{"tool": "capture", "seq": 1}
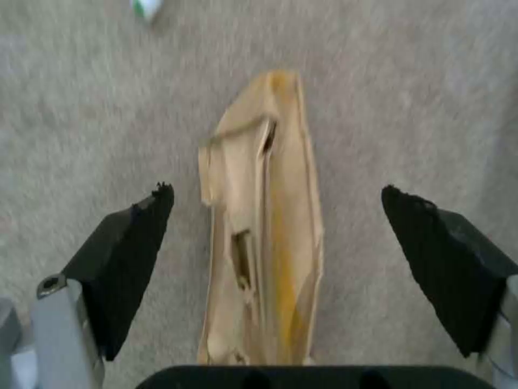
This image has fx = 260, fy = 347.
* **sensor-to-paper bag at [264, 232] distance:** 16.6 cm
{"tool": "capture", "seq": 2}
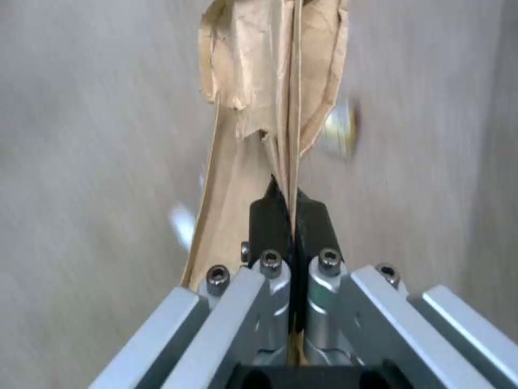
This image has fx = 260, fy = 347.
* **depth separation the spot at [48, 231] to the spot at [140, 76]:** 13.1 cm
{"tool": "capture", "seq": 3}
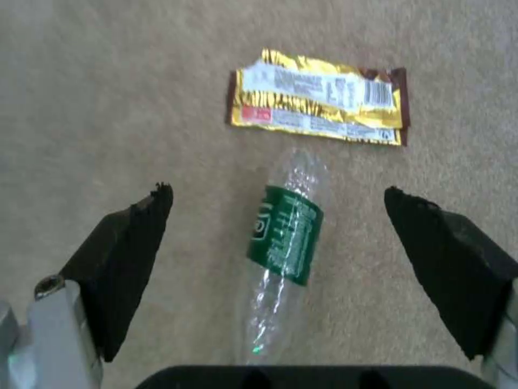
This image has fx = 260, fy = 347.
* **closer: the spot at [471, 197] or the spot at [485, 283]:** the spot at [485, 283]
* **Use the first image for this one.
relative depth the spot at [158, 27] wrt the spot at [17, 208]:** 3.6 cm
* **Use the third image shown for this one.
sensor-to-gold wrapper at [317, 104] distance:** 32.1 cm
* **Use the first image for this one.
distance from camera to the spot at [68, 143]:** 20.0 cm
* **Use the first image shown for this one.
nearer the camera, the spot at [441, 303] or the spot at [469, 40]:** the spot at [441, 303]
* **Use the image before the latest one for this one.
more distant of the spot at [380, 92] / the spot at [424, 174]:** the spot at [380, 92]
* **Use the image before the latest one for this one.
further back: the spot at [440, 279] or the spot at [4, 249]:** the spot at [440, 279]
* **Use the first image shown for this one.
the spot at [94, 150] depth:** 20.2 cm
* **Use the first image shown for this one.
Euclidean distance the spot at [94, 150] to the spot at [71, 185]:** 2.6 cm
